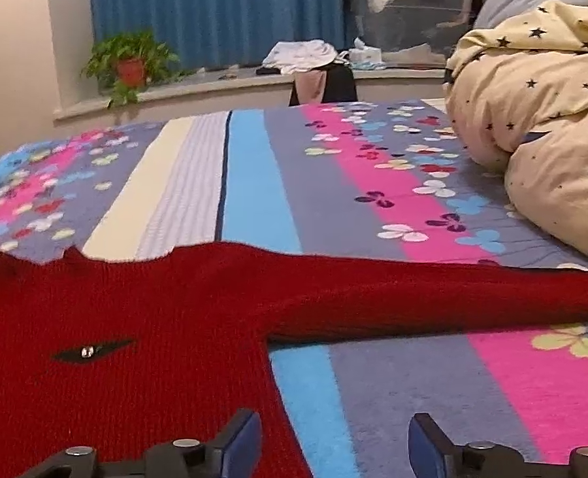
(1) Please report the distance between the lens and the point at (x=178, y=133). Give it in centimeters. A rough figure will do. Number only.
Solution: 130
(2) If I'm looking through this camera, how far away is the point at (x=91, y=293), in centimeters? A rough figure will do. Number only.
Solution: 49
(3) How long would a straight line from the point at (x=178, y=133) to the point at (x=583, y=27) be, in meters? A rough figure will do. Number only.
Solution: 1.03
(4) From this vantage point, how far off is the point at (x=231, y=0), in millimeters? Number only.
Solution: 2378
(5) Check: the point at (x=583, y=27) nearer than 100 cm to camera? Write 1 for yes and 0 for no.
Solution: 1
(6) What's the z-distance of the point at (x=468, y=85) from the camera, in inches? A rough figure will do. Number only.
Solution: 27
